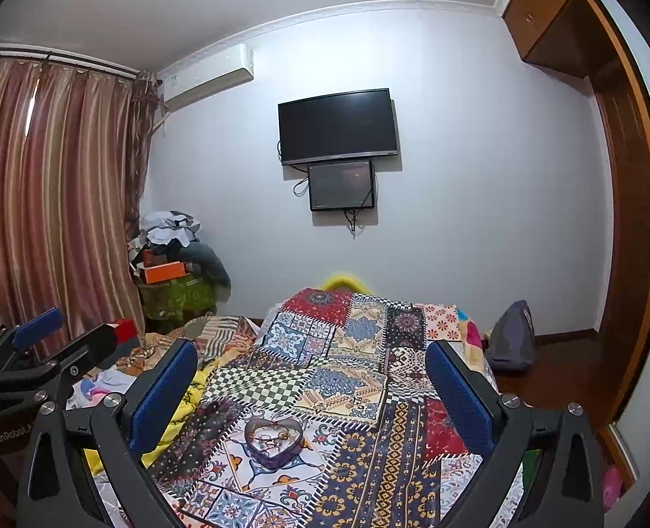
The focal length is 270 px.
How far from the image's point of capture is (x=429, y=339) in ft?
2.67

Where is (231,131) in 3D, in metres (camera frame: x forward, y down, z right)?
(1.703, -0.965, -0.664)

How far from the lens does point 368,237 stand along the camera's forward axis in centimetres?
162.1

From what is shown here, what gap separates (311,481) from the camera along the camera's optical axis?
0.31 meters

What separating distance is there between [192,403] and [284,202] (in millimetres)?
1369

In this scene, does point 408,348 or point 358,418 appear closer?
point 358,418

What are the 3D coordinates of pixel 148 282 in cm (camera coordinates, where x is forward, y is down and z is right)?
(143.0, 11.5, -110.3)

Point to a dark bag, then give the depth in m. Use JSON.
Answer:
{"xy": [510, 336], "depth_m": 1.252}

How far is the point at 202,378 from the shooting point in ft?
2.13

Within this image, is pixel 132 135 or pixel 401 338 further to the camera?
pixel 132 135

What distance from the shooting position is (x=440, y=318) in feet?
2.89

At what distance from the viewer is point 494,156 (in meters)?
1.31

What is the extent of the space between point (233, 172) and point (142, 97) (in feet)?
4.04

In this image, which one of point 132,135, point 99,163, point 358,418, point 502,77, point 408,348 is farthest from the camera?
point 132,135

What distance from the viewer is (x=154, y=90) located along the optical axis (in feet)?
5.56

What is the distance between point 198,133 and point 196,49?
838 mm

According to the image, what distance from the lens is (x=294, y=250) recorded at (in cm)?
175.8

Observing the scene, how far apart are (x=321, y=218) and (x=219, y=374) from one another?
1232 mm
